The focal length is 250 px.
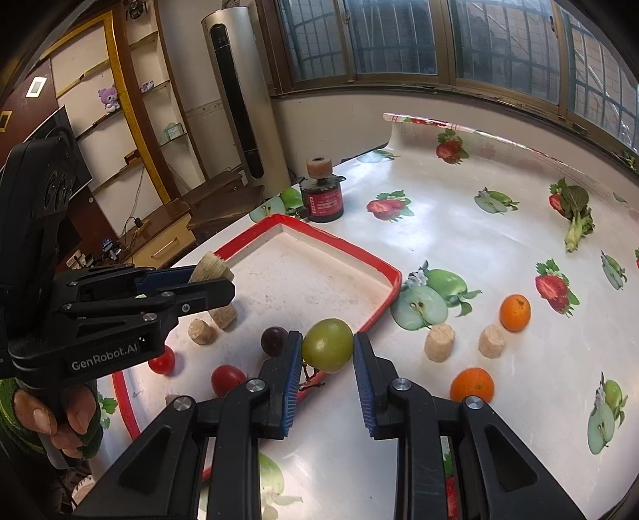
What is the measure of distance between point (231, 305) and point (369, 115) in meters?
1.478

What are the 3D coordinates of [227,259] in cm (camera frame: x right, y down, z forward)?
(-12.9, -2.1, 30.5)

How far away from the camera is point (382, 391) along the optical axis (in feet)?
0.256

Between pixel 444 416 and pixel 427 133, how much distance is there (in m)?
0.559

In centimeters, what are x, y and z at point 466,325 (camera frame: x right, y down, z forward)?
(13.5, 4.8, 20.6)

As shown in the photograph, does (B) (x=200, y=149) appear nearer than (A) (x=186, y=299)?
No

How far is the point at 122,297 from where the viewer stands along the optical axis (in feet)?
0.423

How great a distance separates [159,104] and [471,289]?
2.202 metres

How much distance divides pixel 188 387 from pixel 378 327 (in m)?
0.198

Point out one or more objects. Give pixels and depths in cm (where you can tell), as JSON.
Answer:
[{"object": "green grape", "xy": [328, 345], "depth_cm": 11.3}, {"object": "purple plush toy", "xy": [108, 98]}, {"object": "tall floor air conditioner", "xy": [239, 95], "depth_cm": 131.7}]

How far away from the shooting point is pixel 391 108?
3.711 feet

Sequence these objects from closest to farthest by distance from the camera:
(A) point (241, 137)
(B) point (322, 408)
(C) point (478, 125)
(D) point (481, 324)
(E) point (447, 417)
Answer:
1. (E) point (447, 417)
2. (B) point (322, 408)
3. (D) point (481, 324)
4. (C) point (478, 125)
5. (A) point (241, 137)

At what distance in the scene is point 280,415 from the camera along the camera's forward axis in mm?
70

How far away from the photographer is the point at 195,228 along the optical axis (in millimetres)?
1057

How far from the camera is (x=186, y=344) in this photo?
0.235 metres

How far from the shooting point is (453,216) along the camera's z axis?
321mm

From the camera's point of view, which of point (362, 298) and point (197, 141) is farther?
point (197, 141)

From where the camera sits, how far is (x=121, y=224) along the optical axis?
4.782 feet
